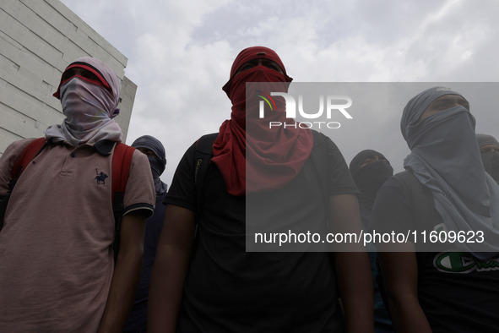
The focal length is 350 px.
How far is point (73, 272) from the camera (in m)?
0.934
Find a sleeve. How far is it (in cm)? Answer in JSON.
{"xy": [139, 186], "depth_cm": 108.4}
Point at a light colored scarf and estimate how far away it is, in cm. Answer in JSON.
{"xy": [88, 107], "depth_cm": 121.6}
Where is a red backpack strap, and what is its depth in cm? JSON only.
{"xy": [119, 188], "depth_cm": 107.5}
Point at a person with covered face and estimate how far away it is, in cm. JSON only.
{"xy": [150, 230], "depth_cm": 170.4}
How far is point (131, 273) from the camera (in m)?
1.014
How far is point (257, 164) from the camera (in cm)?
101.9
